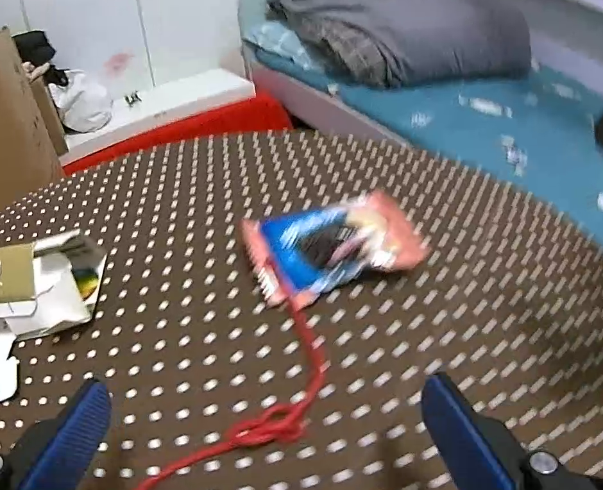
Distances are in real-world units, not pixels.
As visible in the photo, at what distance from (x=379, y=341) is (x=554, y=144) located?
1.02m

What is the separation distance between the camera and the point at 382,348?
0.17m

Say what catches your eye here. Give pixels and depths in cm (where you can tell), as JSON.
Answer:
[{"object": "tangled red string", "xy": [280, 429]}, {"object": "crumpled red-and-blue snack wrapper", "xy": [329, 252], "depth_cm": 18.8}, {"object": "opened gold-and-white cardboard packet", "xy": [31, 284], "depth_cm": 15.4}]

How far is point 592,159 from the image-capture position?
0.84 metres

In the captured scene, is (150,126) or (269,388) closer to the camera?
(269,388)

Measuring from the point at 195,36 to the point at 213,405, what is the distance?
149.3cm

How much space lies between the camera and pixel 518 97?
1121mm

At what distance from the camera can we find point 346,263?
186mm

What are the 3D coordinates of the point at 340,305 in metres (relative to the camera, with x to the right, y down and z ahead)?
(0.018, 0.028, 0.183)

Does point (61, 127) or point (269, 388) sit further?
point (61, 127)

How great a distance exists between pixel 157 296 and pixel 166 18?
4.579 ft

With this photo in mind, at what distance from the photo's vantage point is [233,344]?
16.8cm

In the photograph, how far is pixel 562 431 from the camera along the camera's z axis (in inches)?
5.03

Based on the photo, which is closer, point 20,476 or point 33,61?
point 20,476

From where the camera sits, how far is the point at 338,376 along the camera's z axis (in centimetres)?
15.6

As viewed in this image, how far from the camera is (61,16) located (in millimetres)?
990

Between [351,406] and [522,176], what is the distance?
2.632 ft

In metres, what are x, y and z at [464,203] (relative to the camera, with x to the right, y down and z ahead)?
(0.105, -0.027, 0.237)
